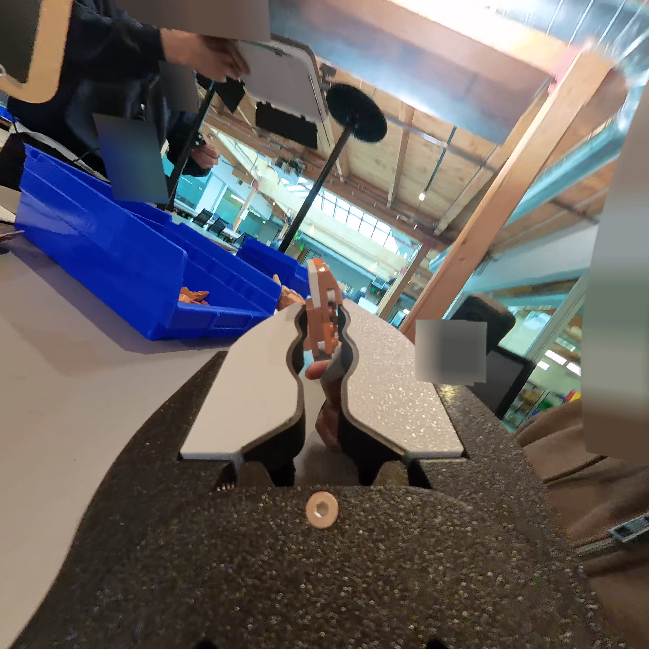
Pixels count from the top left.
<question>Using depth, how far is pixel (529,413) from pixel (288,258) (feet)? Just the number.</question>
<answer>16.2</answer>
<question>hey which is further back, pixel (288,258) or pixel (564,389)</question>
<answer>pixel (564,389)</answer>
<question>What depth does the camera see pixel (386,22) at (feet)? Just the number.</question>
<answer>6.3</answer>
